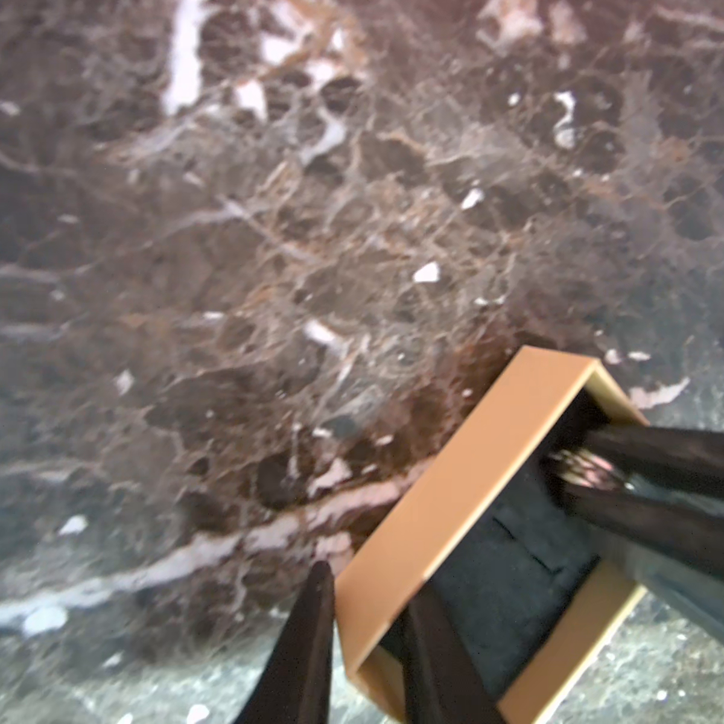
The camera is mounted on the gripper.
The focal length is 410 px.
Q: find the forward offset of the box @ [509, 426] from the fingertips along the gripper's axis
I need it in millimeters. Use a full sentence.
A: Measured along the approach axis, the fingertips are short of the box @ [509, 426] by 9 mm.
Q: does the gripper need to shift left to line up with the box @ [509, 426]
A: No
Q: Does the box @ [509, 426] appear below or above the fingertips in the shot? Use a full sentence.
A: The box @ [509, 426] appears above the fingertips in the shot.
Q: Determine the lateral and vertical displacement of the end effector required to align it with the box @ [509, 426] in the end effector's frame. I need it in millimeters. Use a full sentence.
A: The alignment correction needed for the box @ [509, 426] in the end effector's frame is 31 mm right and 35 mm up.
